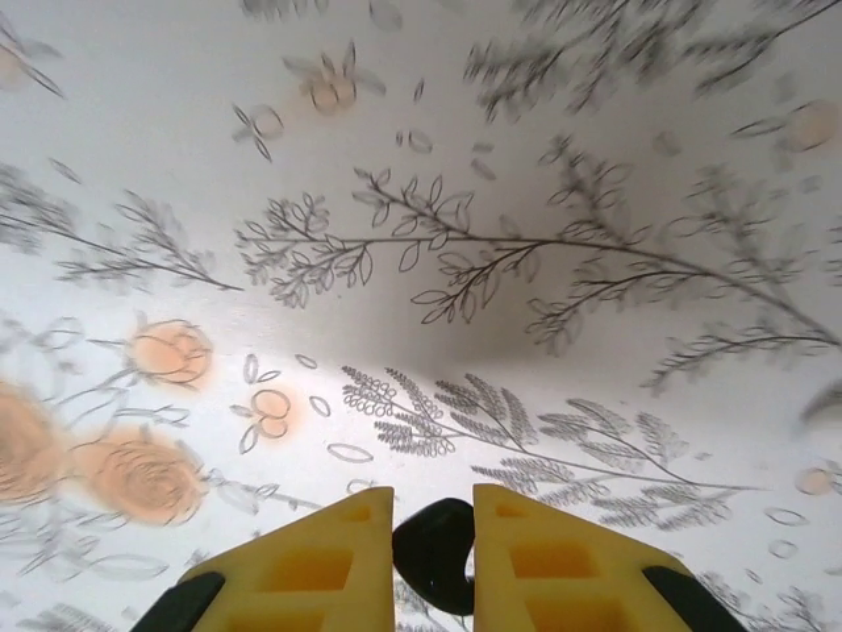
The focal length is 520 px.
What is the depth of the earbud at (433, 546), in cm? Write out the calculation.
Physical span ~ 1.7 cm
Endpoints: (432, 604), (434, 503)
Span in pixels = sqrt((434 - 432)**2 + (604 - 503)**2) = 101 px
Depth = focal length * physical span / span in pixels = 520 * 1.7 / 101 = 8.8 cm
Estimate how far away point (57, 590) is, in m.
0.146
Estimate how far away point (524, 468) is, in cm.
13.1
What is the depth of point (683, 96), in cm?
10.1
